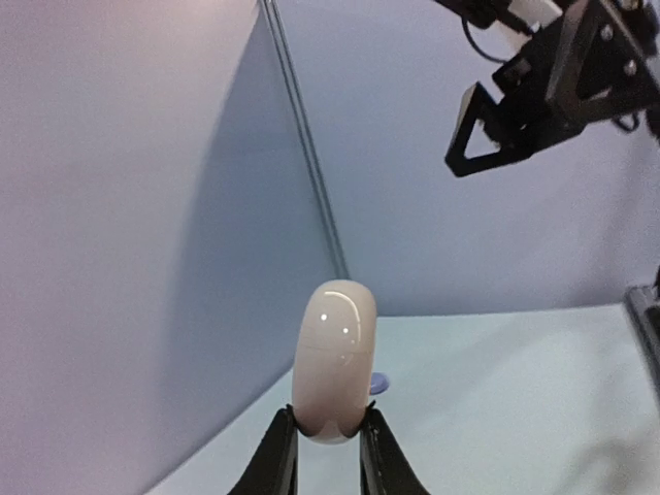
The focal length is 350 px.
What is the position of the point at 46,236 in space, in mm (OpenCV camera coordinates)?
(-379, -9, 371)

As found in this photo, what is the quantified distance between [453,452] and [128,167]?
2.090 feet

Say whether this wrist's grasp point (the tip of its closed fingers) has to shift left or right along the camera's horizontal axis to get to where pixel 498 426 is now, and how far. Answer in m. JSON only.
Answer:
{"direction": "right", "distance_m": 0.243}

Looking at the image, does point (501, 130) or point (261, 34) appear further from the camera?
point (261, 34)

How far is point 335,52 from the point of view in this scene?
787mm

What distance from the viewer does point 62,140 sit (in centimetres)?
39.1

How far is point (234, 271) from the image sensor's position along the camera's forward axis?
66.2cm

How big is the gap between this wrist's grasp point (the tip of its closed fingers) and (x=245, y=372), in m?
0.615

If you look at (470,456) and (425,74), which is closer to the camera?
(470,456)

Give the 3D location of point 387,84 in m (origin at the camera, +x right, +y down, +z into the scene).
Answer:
(0.138, -0.369, 0.751)

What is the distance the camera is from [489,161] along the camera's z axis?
21.0 cm

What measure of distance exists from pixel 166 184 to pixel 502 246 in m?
0.701

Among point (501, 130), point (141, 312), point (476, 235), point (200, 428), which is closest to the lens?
point (501, 130)

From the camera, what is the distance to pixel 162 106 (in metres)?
0.544

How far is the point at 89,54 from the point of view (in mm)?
416

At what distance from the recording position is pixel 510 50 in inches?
23.09

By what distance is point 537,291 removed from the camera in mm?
711

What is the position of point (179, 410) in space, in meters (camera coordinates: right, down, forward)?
(-0.249, 0.282, 0.513)

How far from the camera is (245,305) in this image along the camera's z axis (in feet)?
2.215

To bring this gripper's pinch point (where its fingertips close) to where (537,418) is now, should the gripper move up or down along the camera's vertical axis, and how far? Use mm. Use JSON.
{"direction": "down", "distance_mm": 195}

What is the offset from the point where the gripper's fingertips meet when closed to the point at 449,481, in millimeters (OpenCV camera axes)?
(152, 244, 261)

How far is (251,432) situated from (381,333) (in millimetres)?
382

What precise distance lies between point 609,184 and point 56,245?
3.221ft

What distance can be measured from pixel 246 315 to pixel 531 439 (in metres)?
0.545

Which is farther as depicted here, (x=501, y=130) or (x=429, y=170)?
(x=429, y=170)

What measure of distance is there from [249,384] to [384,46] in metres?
0.795

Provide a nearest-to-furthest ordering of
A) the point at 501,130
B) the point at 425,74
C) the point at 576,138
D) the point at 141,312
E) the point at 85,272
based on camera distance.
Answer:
the point at 501,130 → the point at 85,272 → the point at 141,312 → the point at 576,138 → the point at 425,74
